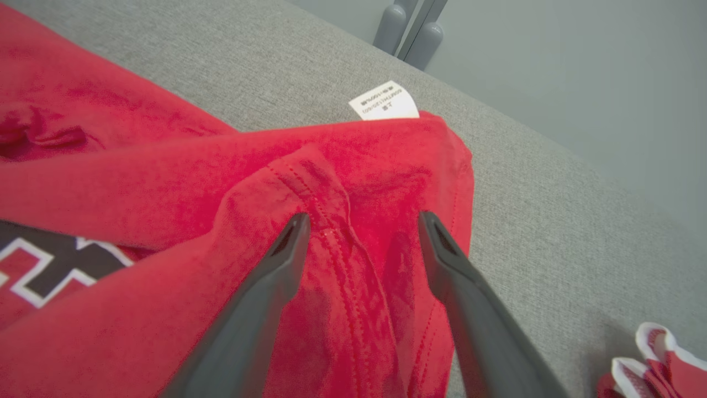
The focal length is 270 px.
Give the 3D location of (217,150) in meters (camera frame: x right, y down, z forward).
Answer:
(-0.048, -0.017, 0.096)

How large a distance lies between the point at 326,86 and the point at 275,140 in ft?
0.331

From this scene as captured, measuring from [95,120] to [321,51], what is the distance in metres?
0.147

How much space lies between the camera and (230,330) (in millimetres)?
61

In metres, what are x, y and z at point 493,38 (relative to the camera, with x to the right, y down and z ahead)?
(0.228, -0.260, 0.434)

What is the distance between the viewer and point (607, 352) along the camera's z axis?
0.165 metres

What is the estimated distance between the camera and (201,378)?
5.2cm

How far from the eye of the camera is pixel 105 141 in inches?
4.25

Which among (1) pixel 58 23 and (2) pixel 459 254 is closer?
(2) pixel 459 254

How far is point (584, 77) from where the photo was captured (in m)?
0.427

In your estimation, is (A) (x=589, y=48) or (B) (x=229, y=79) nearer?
(B) (x=229, y=79)

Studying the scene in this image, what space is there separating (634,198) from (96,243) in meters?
0.397

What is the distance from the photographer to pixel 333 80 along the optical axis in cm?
19.1

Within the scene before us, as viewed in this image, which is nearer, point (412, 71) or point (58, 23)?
point (58, 23)

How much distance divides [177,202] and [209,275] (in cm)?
3.2

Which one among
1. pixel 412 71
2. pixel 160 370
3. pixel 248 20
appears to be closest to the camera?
pixel 160 370

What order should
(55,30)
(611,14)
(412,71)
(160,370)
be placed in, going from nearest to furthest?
(160,370)
(55,30)
(412,71)
(611,14)

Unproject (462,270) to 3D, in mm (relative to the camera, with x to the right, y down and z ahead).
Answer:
(33, 21, 81)

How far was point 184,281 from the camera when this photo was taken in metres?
0.078

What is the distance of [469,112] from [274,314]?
0.726 ft

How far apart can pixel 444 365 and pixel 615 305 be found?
0.151 m

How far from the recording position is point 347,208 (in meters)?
0.105

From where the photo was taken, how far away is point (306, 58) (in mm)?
193
